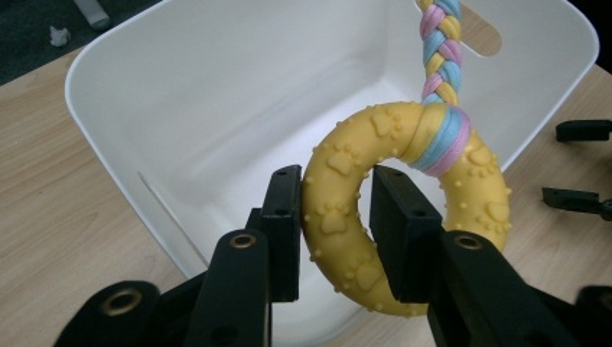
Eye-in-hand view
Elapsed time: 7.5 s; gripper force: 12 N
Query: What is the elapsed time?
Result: The elapsed time is 7.5 s.
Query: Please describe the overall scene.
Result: A white plastic bin with rounded corners rests on a light wood-grain surface. In front of it, the black fingers of a gripper are positioned on either side of part of a yellow ring toy, which is decorated with raised paw prints and bumps and attached to a braided pastel rope. Other black parts are visible at the right edge, and a dark floor area appears in the upper left.
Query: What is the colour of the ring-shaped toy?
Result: The ring-shaped toy is yellow.
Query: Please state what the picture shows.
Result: The picture shows a black gripper around one side of a textured ring toy with a braided rope attached, above a white bin on a wooden surface.
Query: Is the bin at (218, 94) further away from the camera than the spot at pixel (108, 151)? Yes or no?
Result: yes
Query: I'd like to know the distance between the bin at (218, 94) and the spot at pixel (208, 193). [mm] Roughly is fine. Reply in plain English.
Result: I'd say 87 millimetres.
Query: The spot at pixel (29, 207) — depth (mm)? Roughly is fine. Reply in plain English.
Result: About 270 millimetres.
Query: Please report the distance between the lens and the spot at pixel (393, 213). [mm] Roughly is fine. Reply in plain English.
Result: Looks like 80 millimetres.
